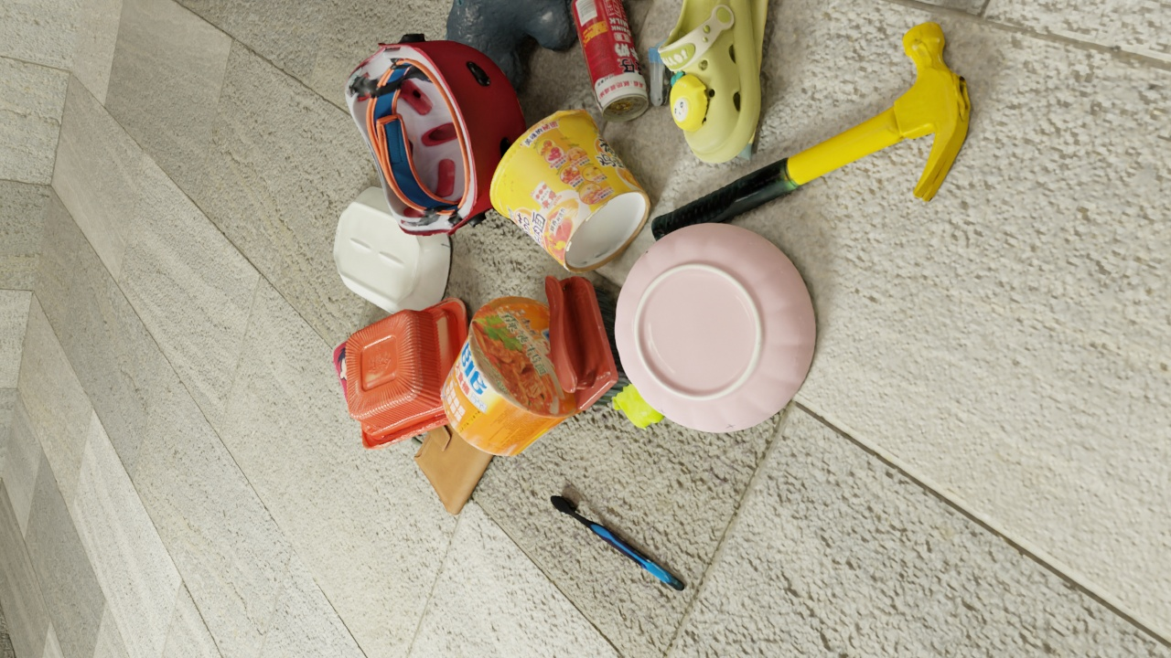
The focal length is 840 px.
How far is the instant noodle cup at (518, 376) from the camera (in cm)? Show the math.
Edges: (510, 296), (510, 455)
Physical size across the view: about 16.9 cm
Apparent size = 455 - 296 = 159 px
Depth = focal length * physical size / apparent size = 840 * 16.9 / 159 = 89.3 cm
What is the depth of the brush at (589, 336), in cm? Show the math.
Edges: (552, 276), (589, 407)
Physical size across the view: about 13.8 cm
Apparent size = sqrt((589 - 552)^2 + (407 - 276)^2) = 136 px
Depth = focal length * physical size / apparent size = 840 * 13.8 / 136 = 85.2 cm
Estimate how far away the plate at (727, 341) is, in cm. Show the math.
Edges: (714, 223), (714, 433)
Physical size across the view: about 18.8 cm
Apparent size = 433 - 223 = 210 px
Depth = focal length * physical size / apparent size = 840 * 18.8 / 210 = 75.2 cm
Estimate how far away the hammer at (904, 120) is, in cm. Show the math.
Edges: (656, 240), (941, 28)
Physical size across the view: about 30.8 cm
Apparent size = sqrt((941 - 656)^2 + (240 - 28)^2) = 355 px
Depth = focal length * physical size / apparent size = 840 * 30.8 / 355 = 72.9 cm
